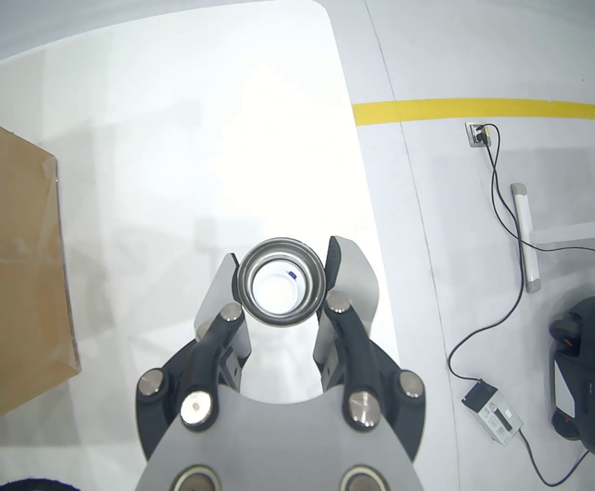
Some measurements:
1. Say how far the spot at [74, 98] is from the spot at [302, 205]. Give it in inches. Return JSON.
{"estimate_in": 11.3}
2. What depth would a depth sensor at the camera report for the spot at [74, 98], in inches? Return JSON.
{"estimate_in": 9.2}
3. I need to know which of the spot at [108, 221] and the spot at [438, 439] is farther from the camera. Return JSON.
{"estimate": "spot at [438, 439]"}
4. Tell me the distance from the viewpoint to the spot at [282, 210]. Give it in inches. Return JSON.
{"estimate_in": 9.6}
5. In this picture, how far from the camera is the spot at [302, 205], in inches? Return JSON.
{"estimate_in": 9.7}
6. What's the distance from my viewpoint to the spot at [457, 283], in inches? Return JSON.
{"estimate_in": 34.5}
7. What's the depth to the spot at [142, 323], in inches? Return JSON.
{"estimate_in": 9.0}
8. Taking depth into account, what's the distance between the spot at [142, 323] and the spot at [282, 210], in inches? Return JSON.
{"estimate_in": 7.3}
